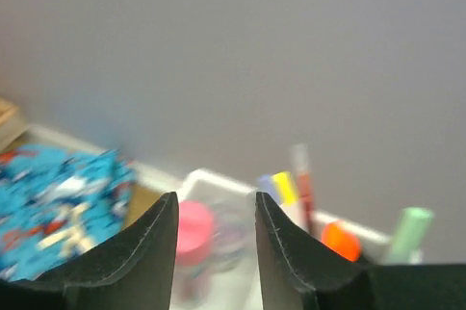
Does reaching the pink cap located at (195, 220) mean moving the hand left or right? left
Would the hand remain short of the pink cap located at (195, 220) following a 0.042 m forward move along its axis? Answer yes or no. yes
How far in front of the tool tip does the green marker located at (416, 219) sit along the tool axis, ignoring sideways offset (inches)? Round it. roughly 3 in
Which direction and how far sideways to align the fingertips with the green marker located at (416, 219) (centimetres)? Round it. 16 cm to the right
